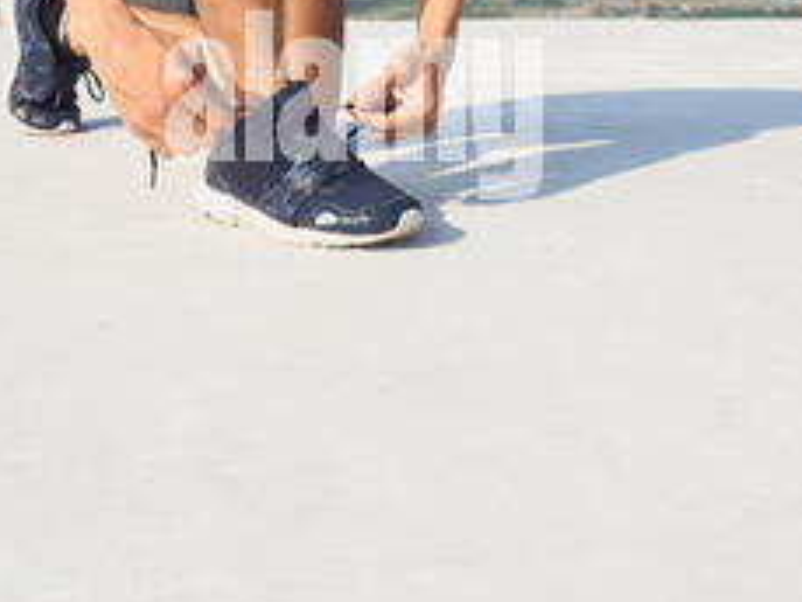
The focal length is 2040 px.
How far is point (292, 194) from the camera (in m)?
1.959
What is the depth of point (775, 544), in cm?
136.7
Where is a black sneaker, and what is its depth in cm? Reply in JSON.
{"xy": [302, 183], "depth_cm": 195.6}
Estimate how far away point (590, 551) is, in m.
1.360
